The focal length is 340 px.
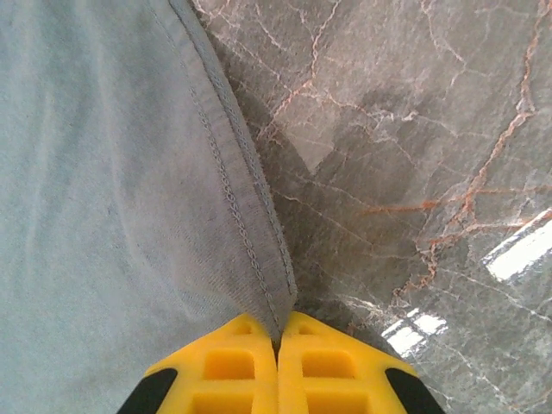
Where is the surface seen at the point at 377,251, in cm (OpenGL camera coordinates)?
(3.0, -1.5, -10.4)

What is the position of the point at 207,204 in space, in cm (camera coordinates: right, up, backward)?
(-2.3, 0.0, -10.9)

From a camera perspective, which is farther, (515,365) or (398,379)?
(515,365)

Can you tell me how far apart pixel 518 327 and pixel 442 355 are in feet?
0.08

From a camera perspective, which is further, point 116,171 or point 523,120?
point 116,171

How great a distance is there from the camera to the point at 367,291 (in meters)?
0.11

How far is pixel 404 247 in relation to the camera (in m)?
0.10

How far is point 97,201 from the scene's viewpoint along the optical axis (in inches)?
5.21

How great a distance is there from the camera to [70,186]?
135mm

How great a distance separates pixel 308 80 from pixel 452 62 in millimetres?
39

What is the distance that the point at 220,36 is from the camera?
0.10 m

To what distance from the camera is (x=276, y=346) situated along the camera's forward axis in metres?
0.07

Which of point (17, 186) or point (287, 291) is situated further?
point (17, 186)

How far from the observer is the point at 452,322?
102 mm

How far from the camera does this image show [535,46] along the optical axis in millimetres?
82

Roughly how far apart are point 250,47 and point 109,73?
0.170 ft

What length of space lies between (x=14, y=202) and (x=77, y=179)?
0.132ft
